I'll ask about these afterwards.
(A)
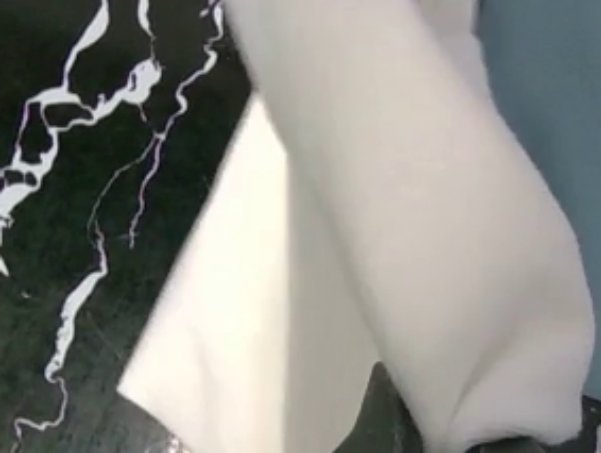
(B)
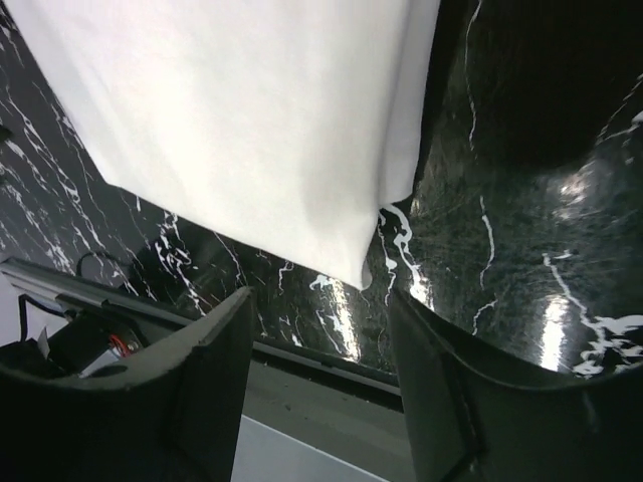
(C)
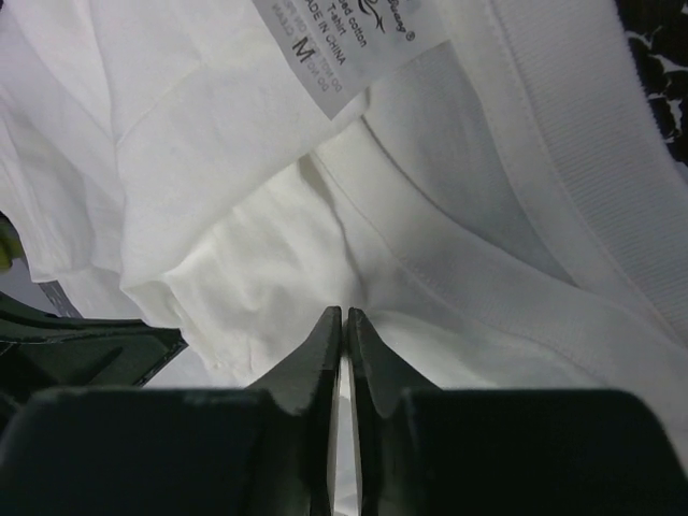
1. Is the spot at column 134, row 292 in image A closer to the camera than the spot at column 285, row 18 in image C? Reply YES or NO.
NO.
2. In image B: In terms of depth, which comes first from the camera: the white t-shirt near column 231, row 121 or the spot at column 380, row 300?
The white t-shirt near column 231, row 121.
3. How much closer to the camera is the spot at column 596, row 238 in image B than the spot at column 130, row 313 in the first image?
0.204 m.
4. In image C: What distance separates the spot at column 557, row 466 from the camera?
0.031 m.
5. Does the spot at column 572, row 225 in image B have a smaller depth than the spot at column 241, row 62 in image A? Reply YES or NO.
YES.
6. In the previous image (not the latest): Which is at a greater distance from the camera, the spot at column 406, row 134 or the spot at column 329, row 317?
The spot at column 329, row 317.
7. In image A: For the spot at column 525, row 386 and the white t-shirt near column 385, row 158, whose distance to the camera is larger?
The white t-shirt near column 385, row 158.
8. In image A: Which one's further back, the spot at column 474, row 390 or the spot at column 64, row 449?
The spot at column 64, row 449.
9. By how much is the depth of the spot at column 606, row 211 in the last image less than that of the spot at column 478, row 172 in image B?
0.085 m.
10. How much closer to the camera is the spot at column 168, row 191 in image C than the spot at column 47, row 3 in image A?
0.220 m.
